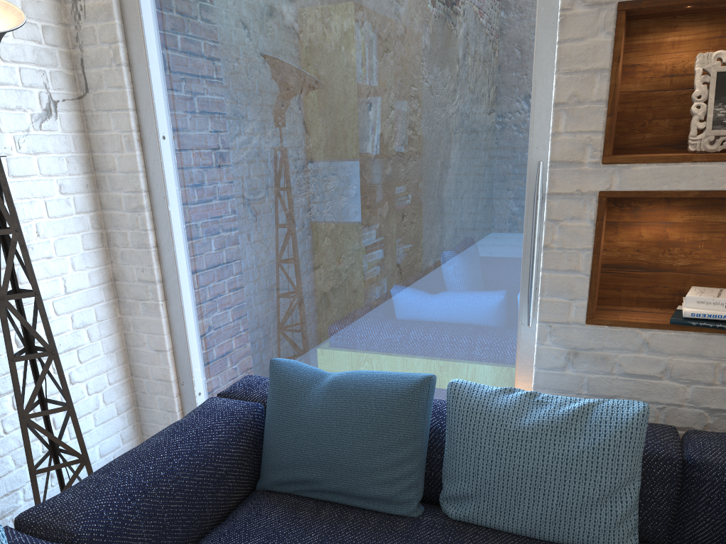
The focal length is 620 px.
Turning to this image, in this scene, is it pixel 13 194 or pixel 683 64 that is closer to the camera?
pixel 683 64

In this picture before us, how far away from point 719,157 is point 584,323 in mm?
527

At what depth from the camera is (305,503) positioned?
1.73 metres

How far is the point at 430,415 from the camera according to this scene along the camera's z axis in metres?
1.71

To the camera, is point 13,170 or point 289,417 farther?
point 13,170

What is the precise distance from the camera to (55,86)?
97.5 inches

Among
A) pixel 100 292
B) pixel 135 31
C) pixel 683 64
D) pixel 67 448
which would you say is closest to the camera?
pixel 683 64

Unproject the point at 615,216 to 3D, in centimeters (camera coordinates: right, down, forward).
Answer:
(75, -16, 189)

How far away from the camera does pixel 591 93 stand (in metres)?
1.71

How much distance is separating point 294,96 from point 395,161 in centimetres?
44

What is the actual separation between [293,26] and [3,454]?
1.84 m

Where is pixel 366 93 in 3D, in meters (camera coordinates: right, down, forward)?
(0.01, -0.59, 2.23)

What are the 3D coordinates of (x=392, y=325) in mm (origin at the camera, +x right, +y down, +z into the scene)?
(112, 203, 2350)

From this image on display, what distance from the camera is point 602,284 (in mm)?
1939

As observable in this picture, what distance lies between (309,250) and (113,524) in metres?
1.32

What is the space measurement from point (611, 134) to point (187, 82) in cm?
157

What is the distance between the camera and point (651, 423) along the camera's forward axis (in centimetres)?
170

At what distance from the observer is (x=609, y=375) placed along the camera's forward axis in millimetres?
1806

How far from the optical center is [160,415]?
2.78 metres

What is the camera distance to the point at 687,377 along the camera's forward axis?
172cm

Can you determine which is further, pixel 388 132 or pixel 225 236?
pixel 225 236

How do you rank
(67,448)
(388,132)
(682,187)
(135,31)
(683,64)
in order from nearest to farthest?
(682,187) → (683,64) → (67,448) → (388,132) → (135,31)

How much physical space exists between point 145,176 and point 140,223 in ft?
0.61
